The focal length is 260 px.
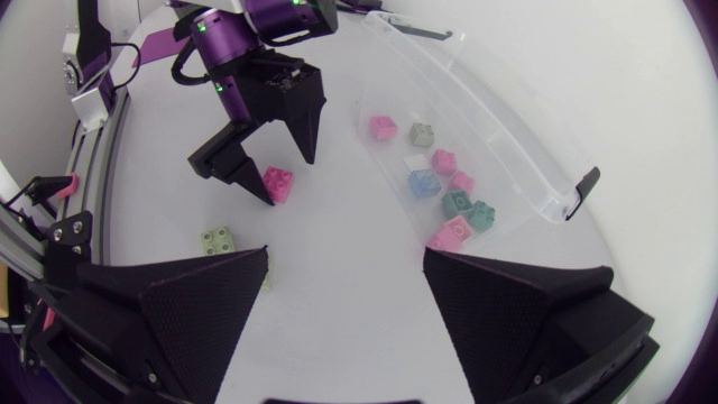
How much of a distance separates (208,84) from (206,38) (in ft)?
0.904

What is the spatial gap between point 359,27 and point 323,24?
0.656m

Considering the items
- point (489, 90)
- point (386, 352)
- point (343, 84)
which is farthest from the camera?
point (343, 84)

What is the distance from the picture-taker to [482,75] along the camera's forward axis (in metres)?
0.303

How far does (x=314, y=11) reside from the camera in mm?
150

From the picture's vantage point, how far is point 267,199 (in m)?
0.255

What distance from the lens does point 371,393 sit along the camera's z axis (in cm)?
18.1

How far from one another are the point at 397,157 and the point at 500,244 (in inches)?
7.81

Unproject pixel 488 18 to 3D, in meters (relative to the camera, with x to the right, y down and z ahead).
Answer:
(0.409, -0.500, 0.541)

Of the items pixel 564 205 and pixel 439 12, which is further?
pixel 439 12

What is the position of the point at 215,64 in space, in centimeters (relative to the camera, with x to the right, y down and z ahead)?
(-10.8, -10.2, 17.0)

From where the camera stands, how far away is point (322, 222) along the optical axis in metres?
0.278

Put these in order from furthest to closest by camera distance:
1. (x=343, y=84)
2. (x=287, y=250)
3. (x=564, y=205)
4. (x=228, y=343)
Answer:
(x=343, y=84), (x=287, y=250), (x=564, y=205), (x=228, y=343)

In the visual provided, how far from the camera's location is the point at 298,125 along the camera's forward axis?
27.5 cm

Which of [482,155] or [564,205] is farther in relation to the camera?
[482,155]

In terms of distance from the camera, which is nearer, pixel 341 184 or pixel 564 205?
pixel 564 205

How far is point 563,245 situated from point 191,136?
652mm

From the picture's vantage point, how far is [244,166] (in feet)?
0.686

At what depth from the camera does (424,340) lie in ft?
0.724

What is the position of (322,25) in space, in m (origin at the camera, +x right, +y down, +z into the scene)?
(-0.020, -0.123, 0.162)

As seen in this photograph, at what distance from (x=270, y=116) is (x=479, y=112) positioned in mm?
154

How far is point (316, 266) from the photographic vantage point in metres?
0.248

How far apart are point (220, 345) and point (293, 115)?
156 millimetres
